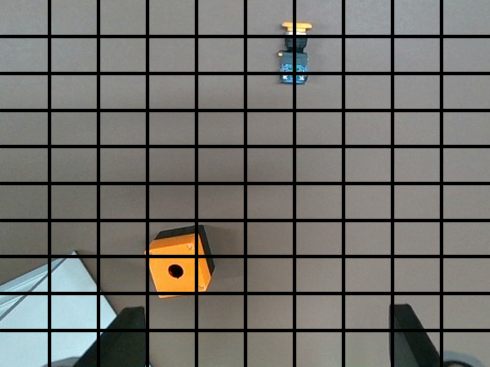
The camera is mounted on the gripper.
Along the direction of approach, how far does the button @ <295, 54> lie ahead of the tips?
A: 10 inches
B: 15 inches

B: 15 inches

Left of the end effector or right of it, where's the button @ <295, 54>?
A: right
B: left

A: right

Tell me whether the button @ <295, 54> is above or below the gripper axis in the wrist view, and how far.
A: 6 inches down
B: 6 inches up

B: 6 inches up

